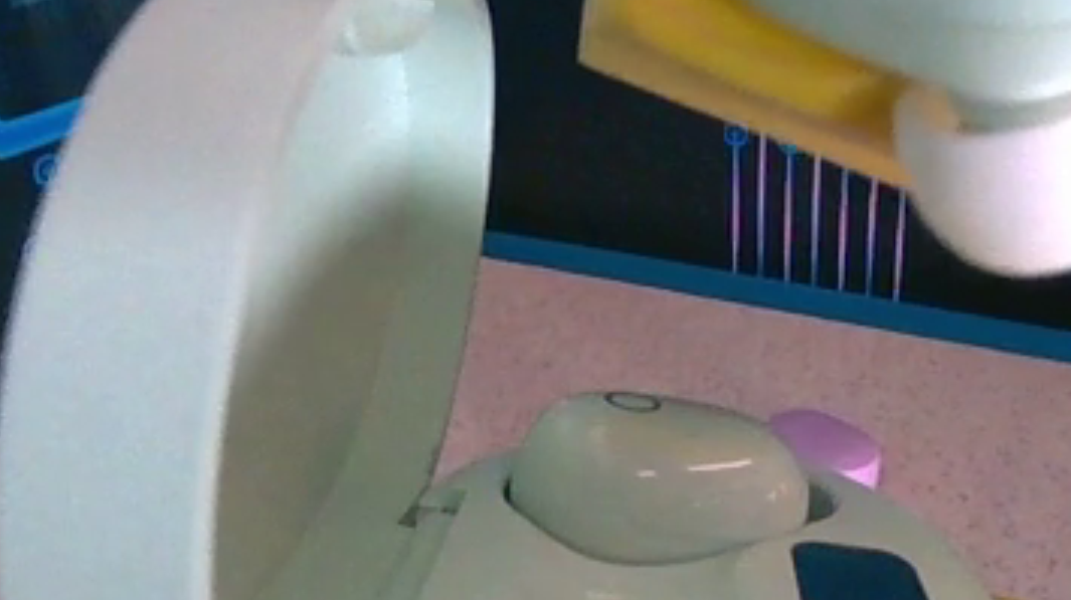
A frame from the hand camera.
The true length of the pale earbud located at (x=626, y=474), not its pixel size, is 2.0 centimeters.
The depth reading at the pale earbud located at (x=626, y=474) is 7.7 centimeters.
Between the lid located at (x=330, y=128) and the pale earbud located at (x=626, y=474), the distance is 2.9 centimeters.
